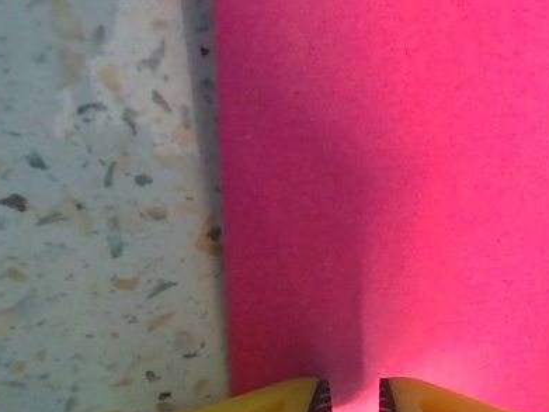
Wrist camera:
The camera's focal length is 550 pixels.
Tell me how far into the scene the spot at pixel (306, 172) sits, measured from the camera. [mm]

79 millimeters

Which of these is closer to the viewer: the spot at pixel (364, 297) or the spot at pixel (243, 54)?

The spot at pixel (243, 54)

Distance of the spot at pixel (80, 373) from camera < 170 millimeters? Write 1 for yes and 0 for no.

1

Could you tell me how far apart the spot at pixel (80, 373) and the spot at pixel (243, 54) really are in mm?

45 millimeters

